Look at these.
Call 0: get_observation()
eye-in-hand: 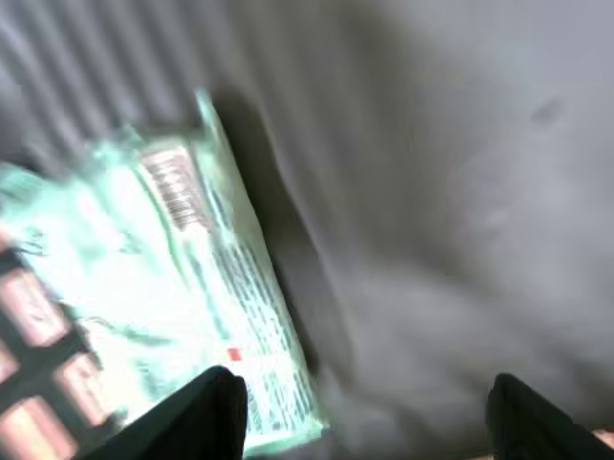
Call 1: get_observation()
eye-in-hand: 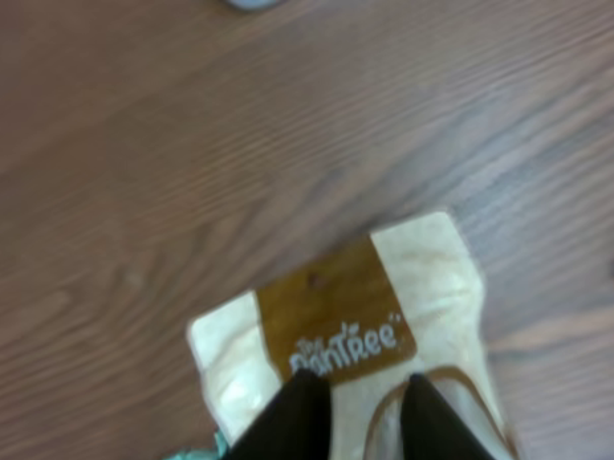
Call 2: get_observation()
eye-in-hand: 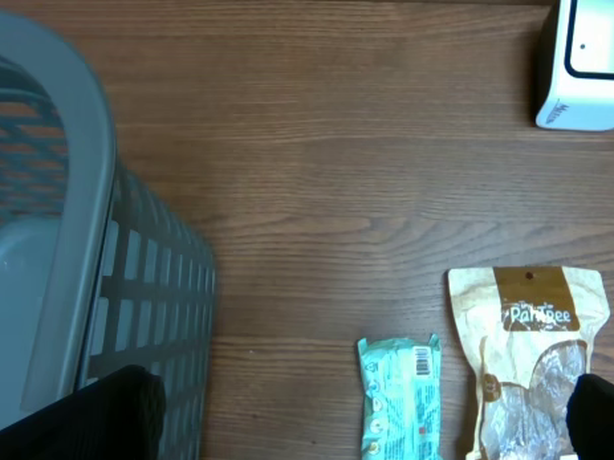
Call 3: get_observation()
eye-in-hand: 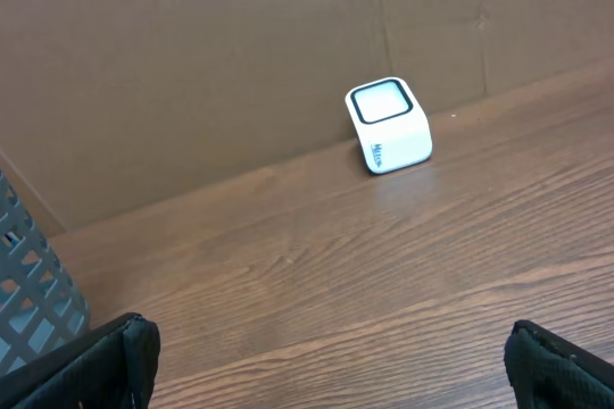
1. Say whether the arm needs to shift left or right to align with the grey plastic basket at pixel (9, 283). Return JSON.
{"estimate": "left"}
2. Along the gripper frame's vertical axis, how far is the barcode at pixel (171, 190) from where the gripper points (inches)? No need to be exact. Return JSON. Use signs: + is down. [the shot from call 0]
{"down_in": -1}
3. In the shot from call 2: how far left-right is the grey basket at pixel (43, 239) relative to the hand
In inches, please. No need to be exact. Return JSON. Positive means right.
{"right_in": -12}
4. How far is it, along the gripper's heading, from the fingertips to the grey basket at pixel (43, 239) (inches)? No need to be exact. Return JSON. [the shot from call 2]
{"estimate_in": 11}
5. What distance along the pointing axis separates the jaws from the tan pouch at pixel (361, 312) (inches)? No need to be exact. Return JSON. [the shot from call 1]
{"estimate_in": 4}
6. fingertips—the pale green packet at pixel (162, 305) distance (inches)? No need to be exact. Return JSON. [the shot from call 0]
{"estimate_in": 3}
